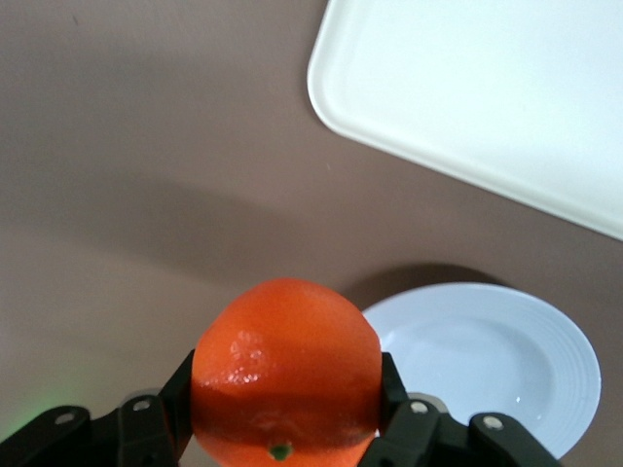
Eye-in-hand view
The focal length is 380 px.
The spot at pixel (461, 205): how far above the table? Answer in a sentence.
Its height is 0.0 in.

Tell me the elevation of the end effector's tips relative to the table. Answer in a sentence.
The tips are 5.4 in up.

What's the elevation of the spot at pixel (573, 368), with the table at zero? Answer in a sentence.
Its height is 1.1 in.

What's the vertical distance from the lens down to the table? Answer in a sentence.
The camera is at 10.4 in.

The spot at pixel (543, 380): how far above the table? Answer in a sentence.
It's 0.8 in up.

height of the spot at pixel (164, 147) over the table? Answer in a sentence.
Its height is 0.0 in.

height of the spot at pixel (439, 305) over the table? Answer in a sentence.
Its height is 1.0 in.

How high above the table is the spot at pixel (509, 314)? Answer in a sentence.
Its height is 0.9 in.

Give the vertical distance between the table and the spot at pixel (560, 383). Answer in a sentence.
It's 1.0 in up.

